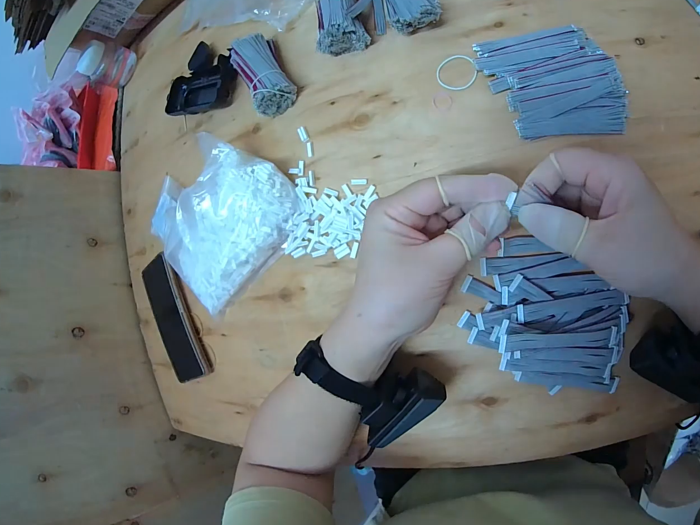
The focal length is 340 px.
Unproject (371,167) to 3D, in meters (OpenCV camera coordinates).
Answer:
(0.017, -0.078, 0.273)

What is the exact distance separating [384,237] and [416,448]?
20.7 centimetres

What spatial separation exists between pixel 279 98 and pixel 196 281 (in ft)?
0.65

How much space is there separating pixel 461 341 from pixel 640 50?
0.939 ft

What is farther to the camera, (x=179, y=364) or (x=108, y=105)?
(x=108, y=105)

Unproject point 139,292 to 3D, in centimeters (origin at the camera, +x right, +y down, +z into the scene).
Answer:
(-33.0, 5.2, 46.4)

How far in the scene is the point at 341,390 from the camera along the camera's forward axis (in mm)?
228

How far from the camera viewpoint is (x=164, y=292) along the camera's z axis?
391 mm

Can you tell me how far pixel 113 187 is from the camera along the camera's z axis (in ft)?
1.53

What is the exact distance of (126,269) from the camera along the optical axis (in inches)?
18.47

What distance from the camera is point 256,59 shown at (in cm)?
27.8

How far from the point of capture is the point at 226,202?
28.5 cm

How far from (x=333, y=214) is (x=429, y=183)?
11.6cm

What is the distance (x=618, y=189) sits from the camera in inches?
4.98

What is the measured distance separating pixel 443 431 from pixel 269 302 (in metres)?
0.20

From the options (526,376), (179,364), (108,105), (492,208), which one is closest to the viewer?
(492,208)

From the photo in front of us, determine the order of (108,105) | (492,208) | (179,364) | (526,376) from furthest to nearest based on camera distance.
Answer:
(108,105) > (179,364) > (526,376) > (492,208)

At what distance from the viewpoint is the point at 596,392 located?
20.2 cm

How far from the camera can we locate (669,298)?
0.12 meters

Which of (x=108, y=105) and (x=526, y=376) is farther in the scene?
(x=108, y=105)

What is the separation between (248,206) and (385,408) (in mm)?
197

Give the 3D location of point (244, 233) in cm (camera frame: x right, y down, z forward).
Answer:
(-9.2, -2.4, 29.0)
